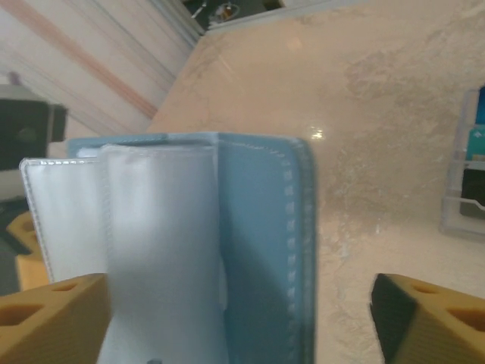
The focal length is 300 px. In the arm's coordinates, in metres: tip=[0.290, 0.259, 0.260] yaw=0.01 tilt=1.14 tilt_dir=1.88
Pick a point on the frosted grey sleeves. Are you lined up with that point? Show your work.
Frosted grey sleeves: pixel (151, 227)
Going straight down, the gripper lands at: (257, 293)
Offset right in the picture ≈ -0.025 m
Offset up in the picture ≈ 0.019 m
Picture right, in the arm's axes = (cos(yaw), sin(yaw)) = (cos(0.01), sin(0.01)) = (1.000, 0.010)
Picture up, in the arm's axes = (-sin(yaw), cos(yaw)) = (-0.010, 1.000)
Move = offset right · picture right + offset up · picture up = -0.025 · (1.000, 0.010) + 0.019 · (-0.010, 1.000) = (-0.025, 0.019) m
Target = tip + move = (0.290, 0.259) + (-0.025, 0.019) = (0.265, 0.278) m
Distance to move = √((-0.025)² + 0.019²) = 0.031 m
Lined up (within 0.02 m)? 0.031 ≥ 0.02, so no
